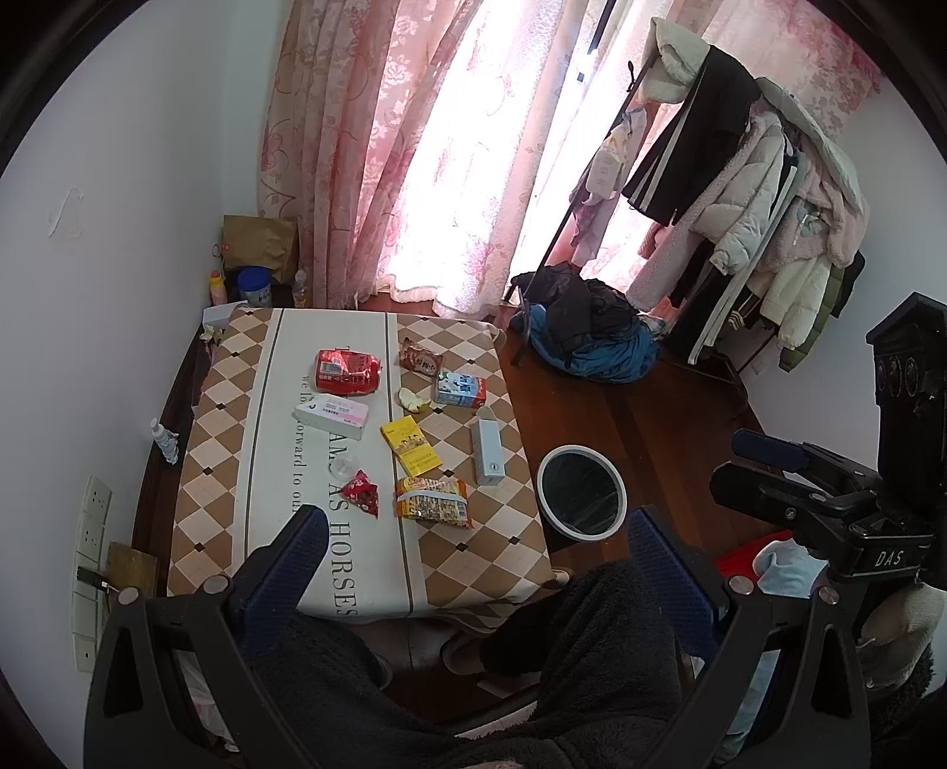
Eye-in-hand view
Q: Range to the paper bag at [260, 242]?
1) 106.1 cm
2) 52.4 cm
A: 1
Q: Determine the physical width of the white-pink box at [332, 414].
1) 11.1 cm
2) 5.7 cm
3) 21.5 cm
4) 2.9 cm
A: 2
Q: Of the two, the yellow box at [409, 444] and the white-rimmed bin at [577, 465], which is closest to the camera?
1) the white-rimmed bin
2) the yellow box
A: 2
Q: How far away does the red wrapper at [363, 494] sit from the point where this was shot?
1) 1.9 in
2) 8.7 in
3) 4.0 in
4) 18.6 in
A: 4
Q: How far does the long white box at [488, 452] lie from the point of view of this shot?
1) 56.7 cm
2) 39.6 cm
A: 1
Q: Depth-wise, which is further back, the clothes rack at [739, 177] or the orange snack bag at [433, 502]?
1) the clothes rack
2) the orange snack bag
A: 1
